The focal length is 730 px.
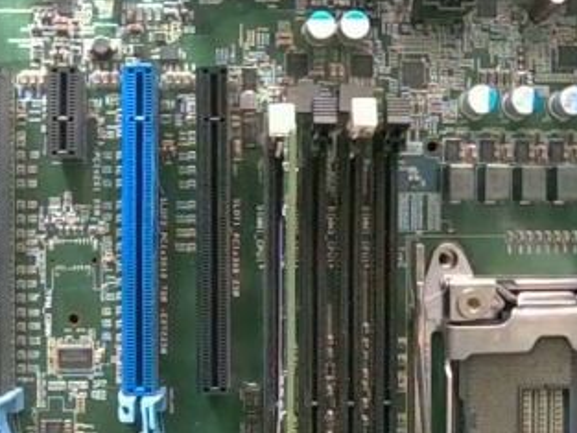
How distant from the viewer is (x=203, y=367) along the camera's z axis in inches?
7.96

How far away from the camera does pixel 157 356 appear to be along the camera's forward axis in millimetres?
205

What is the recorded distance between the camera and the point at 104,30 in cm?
20.9

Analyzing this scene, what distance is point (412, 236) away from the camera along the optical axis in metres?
0.21

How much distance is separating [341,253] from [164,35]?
0.08m

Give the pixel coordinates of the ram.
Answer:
(290,306)

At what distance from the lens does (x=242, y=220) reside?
0.692 ft

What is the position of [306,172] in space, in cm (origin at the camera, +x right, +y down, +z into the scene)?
(0.5, -1.3, 20.9)

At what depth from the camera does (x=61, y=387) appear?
0.672 feet

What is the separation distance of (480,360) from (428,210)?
1.81 inches

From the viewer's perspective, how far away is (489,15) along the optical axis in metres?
0.22

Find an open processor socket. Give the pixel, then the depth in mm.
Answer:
(548, 417), 215 mm

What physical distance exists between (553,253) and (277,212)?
0.08m

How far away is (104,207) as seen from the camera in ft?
0.68

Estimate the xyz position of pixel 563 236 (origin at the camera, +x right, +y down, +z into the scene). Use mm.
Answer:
(81, 6, 219)

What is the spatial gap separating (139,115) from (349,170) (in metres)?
0.06
